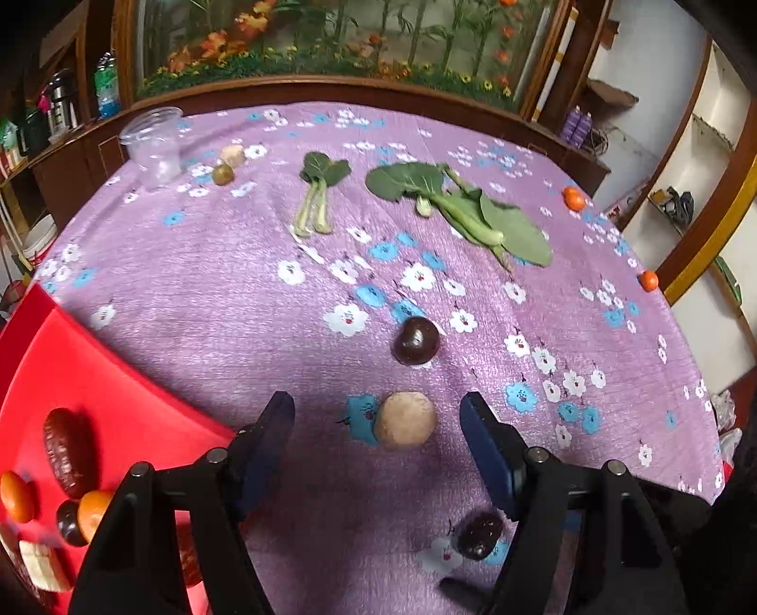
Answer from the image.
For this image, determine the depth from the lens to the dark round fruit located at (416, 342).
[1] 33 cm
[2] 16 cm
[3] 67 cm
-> [2]
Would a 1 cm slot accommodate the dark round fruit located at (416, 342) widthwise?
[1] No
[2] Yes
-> [1]
